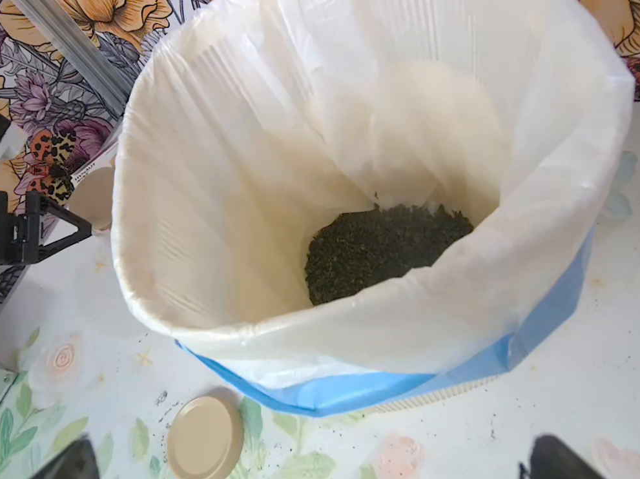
Give the two-axis move, ignoring depth, that centers the gripper on the white bag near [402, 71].
A) right: 7.1cm; down: 2.3cm
B) left: 7.1cm; up: 2.3cm
C) right: 7.1cm; up: 2.3cm
D) left: 7.1cm; down: 2.3cm
C) right: 7.1cm; up: 2.3cm
Robot self-check: advance 20cm in gripper direction; still short of the white bag?
A) Yes
B) No
A) Yes
Could you tell me how far to the left or right the lid near [204, 434] is from the fingers?
A) left: 11.5cm
B) right: 11.5cm
A) left: 11.5cm
